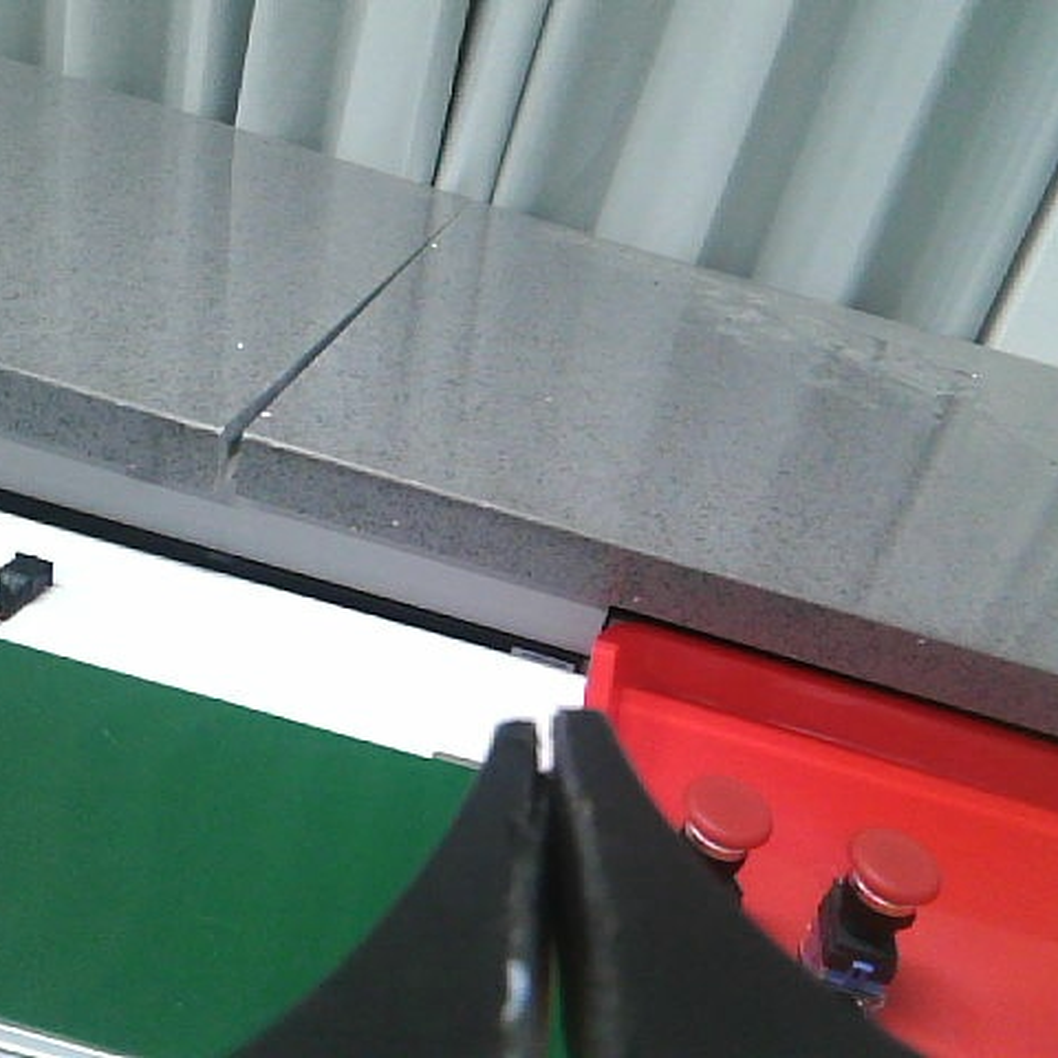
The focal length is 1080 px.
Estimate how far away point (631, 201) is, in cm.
112.7
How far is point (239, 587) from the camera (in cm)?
62.1
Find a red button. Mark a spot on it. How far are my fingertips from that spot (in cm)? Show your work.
Where the fingertips would meet: pixel (570, 801), depth ≈ 11.7 cm
Red button: pixel (893, 865), depth ≈ 43.1 cm
Forward = object depth - fingertip depth = 43.1 - 11.7 = 31.4 cm
Right of the fingertips ≈ 13.6 cm
Down from the fingertips ≈ 11.0 cm
Total distance = √(forward² + right² + down²) = √(31.4² + 13.6² + 11.0²) = 35.9 cm
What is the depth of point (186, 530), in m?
0.626
